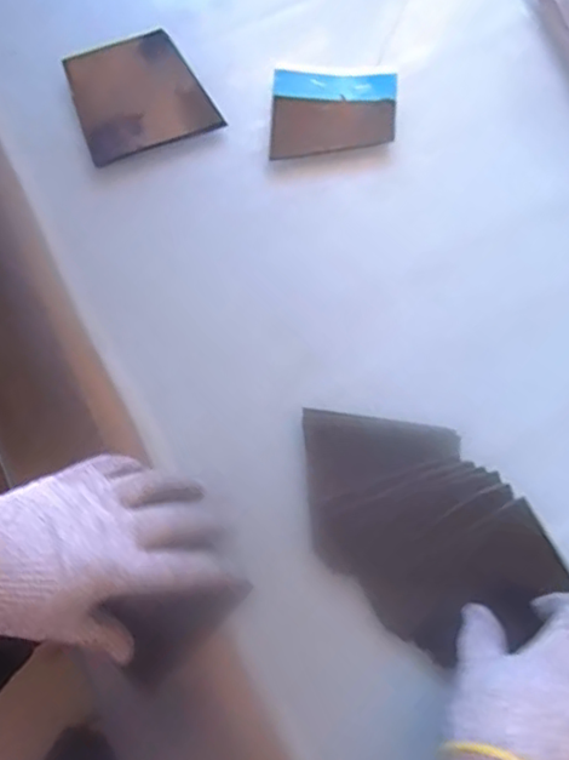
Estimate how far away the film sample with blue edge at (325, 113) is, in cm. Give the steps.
Opposite edges: (271, 113), (395, 113)
Real size ≈ 9.2 cm
Size in the image = 395 - 271 = 124 px
Focal length ≈ 710 px
Distance = focal length * real size / size in the image = 710 * 9.2 / 124 = 52.7 cm
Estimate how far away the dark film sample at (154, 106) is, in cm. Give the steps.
Opposite edges: (81, 131), (205, 90)
Real size ≈ 9.7 cm
Size in the image = sqrt((205 - 81)^2 + (131 - 90)^2) = 131 px
Distance = focal length * real size / size in the image = 710 * 9.7 / 131 = 52.6 cm
